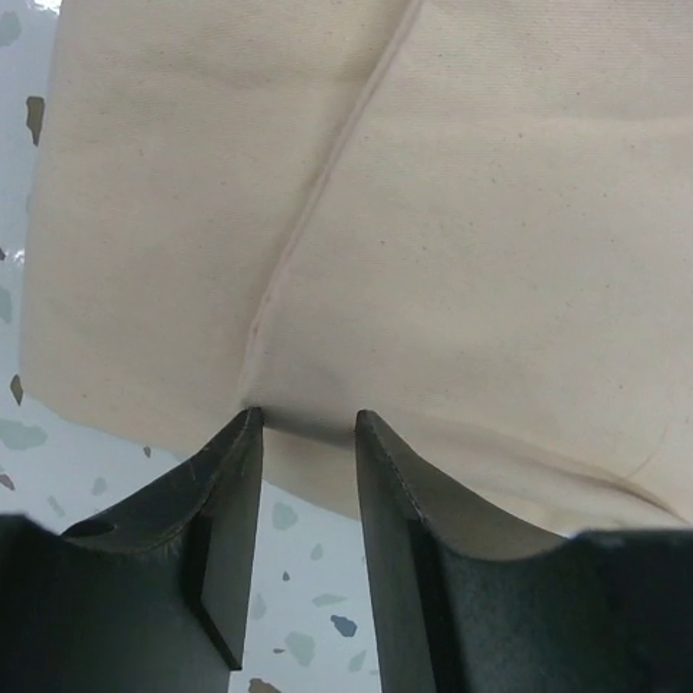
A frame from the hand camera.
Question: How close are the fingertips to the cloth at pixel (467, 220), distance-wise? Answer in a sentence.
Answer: It measures 7 cm.

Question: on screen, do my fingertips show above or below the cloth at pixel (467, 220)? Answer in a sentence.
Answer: In the photo, the fingertips are below the cloth at pixel (467, 220).

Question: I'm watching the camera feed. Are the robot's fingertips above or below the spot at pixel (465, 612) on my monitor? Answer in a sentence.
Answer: In the 2D image, the robot's fingertips are above the spot at pixel (465, 612).

